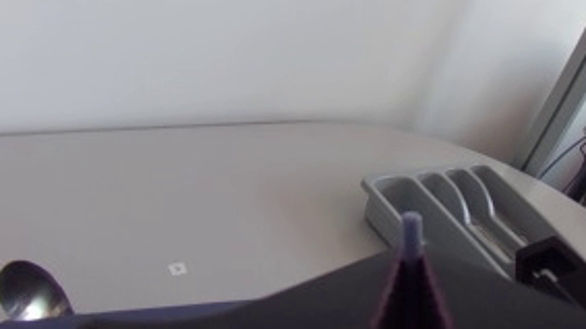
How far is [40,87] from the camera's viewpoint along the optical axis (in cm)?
57.9

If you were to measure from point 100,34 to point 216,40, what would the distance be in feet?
0.58

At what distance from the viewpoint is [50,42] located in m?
0.55

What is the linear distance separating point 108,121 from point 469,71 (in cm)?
76.9

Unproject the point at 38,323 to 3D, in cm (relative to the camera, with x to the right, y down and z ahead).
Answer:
(-11.2, 6.7, 17.2)

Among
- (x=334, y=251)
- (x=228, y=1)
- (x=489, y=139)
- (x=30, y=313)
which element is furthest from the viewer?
(x=489, y=139)

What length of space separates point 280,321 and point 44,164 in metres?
0.59

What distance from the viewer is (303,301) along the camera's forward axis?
66mm

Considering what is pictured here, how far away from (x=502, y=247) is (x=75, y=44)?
0.68 meters

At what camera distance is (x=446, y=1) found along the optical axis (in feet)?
2.74

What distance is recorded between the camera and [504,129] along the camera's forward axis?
4.059ft

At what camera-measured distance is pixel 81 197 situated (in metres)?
0.53

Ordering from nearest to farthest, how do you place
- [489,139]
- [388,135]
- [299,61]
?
[299,61], [388,135], [489,139]

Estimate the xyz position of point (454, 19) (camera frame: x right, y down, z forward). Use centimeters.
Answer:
(32.0, -29.5, 87.7)

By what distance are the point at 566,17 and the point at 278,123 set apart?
844mm

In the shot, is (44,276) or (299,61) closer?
(44,276)

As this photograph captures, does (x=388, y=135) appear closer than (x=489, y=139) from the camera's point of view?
Yes

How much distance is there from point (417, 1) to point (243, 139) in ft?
1.33

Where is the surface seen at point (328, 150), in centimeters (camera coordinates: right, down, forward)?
(5.8, -2.4, 78.2)

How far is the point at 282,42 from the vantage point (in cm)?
73.4

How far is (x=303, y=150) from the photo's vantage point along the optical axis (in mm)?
761

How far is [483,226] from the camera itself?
2.254ft

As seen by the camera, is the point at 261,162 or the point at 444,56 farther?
the point at 444,56
